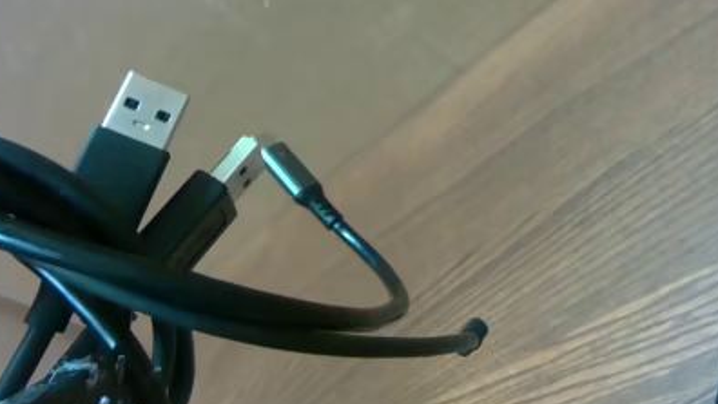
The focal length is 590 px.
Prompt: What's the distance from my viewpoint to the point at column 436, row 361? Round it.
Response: 52cm

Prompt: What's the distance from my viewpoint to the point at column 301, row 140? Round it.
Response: 79cm

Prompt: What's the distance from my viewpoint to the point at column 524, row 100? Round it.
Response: 58cm

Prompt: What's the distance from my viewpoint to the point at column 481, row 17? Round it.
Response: 65cm

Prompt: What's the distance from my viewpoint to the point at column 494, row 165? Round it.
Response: 57cm

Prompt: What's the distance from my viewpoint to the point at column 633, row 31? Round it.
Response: 51cm

